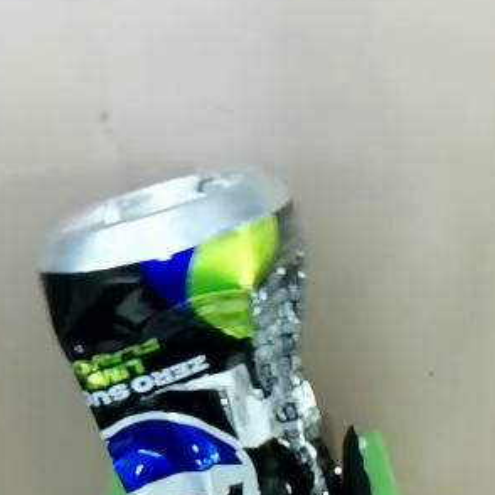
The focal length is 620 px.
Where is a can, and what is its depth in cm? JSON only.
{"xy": [174, 280], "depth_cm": 9.8}
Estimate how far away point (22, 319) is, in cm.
15.3
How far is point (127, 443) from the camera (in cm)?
10.7
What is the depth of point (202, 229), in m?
0.10
